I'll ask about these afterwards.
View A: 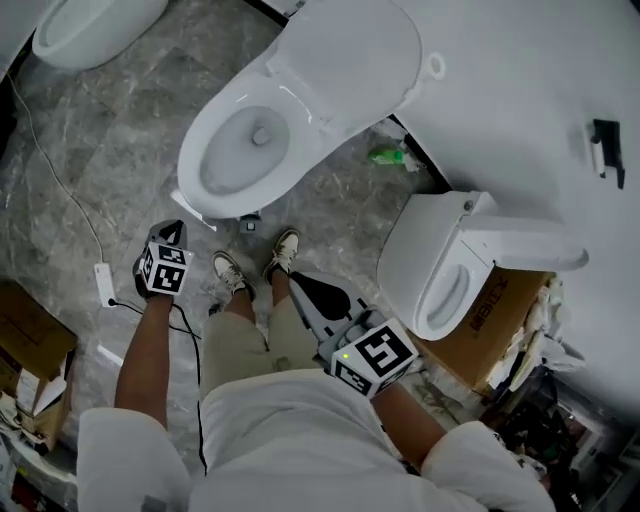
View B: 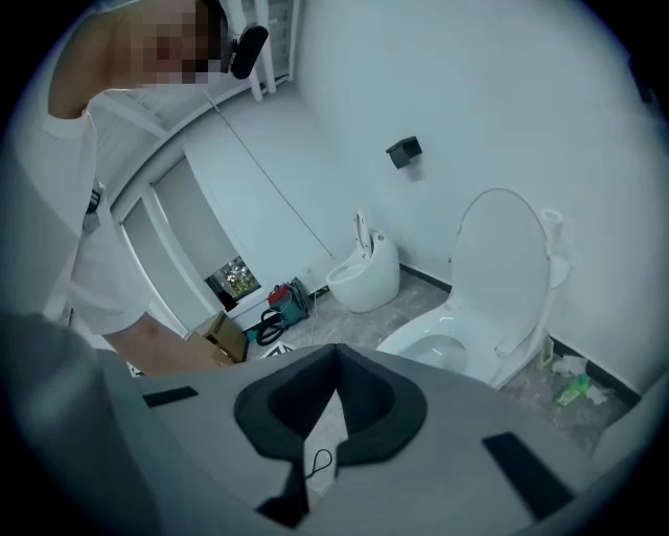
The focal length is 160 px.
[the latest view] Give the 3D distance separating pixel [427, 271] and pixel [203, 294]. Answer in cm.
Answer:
264
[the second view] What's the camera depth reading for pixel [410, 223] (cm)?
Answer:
114
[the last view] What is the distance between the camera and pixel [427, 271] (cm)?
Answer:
126
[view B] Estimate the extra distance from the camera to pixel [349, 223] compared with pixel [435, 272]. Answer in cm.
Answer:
72
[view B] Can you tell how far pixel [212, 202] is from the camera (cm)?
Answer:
148
